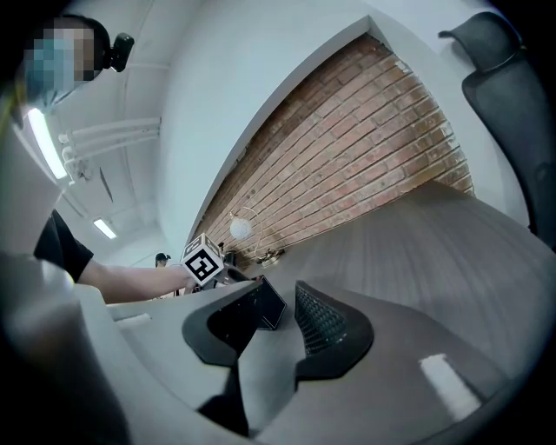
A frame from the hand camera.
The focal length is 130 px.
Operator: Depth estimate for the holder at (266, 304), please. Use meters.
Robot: 0.289 meters.
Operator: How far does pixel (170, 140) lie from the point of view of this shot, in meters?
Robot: 1.055 meters.
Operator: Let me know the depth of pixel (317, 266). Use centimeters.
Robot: 43.5 centimeters.
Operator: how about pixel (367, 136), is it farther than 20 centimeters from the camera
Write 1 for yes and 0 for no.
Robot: 1
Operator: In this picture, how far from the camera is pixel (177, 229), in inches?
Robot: 73.8 inches.
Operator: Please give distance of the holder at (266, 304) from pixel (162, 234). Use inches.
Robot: 152.1 inches.
